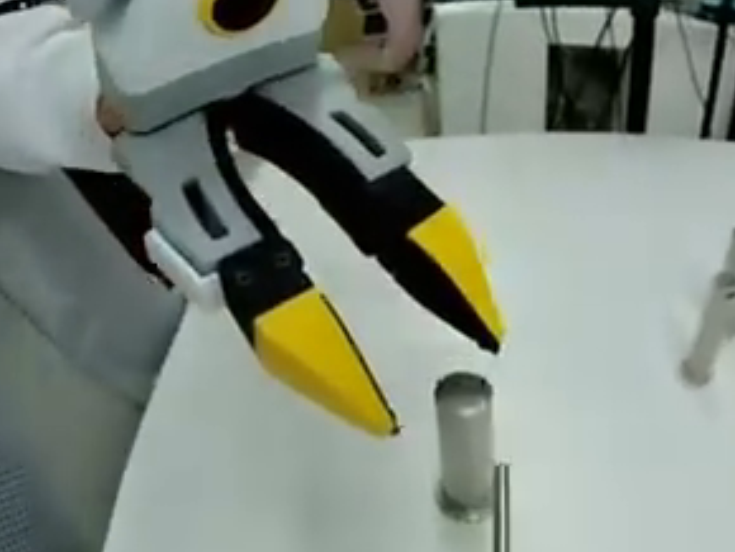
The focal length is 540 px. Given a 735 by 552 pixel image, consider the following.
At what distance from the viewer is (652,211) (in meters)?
0.39

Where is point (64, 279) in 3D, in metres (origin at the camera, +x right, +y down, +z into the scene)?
(-0.184, -0.008, 0.290)

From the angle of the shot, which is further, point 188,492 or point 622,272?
point 622,272

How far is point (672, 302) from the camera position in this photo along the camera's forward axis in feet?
0.95

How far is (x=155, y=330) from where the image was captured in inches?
13.20

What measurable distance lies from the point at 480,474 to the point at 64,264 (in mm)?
267

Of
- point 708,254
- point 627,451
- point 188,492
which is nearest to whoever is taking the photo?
point 627,451

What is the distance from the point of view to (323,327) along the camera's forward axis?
0.499ft

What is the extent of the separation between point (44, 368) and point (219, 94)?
0.621ft

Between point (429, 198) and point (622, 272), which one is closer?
point (429, 198)

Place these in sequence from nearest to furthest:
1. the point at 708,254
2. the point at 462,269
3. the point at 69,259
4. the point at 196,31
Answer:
the point at 196,31 < the point at 462,269 < the point at 69,259 < the point at 708,254

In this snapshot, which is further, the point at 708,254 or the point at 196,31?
the point at 708,254

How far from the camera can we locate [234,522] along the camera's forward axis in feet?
0.70

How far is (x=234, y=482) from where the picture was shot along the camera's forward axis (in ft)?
0.76

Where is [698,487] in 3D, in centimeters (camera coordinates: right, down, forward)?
(14.0, 8.6, 18.4)

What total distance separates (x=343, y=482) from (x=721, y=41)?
1.86m

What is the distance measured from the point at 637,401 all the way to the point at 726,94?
2.07 m

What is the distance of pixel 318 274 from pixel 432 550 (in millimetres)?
215

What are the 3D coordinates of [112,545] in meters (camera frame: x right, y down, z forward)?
(-0.126, 0.116, 0.210)

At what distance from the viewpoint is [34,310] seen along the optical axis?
0.878 feet

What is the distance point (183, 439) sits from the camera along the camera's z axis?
0.26 metres

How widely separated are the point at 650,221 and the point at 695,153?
20.1 cm

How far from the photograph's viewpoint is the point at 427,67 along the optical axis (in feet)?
11.69
